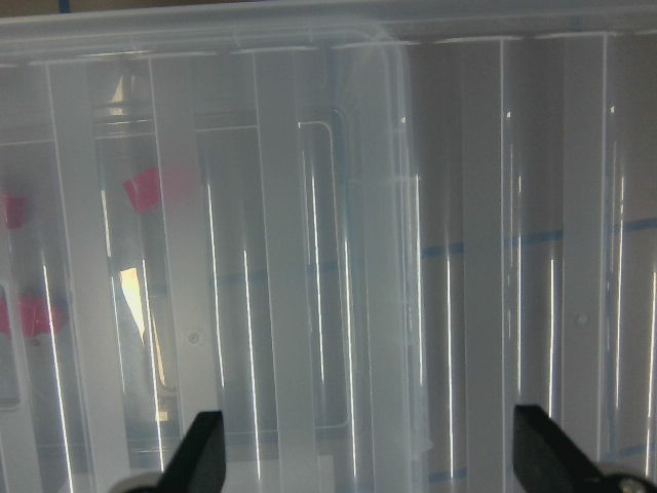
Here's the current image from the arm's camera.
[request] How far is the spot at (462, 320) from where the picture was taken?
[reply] 48.4 cm
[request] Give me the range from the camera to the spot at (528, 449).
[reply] 13.4 cm
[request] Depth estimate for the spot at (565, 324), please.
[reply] 48.6 cm
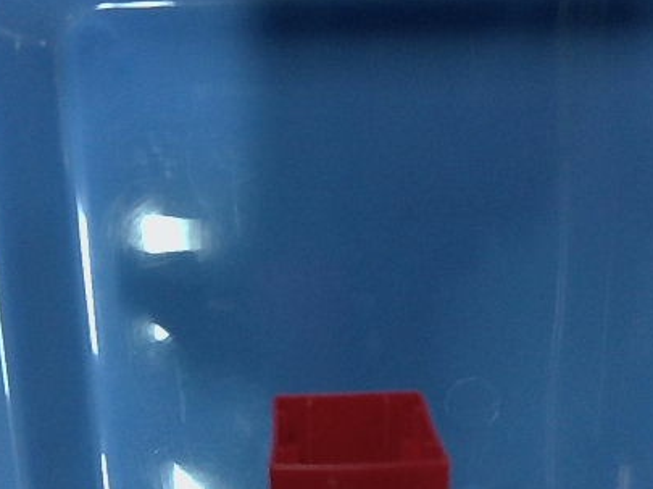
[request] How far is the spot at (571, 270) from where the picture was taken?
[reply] 21.3 cm
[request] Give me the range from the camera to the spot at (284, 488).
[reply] 12.8 cm
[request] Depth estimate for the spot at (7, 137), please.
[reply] 17.2 cm
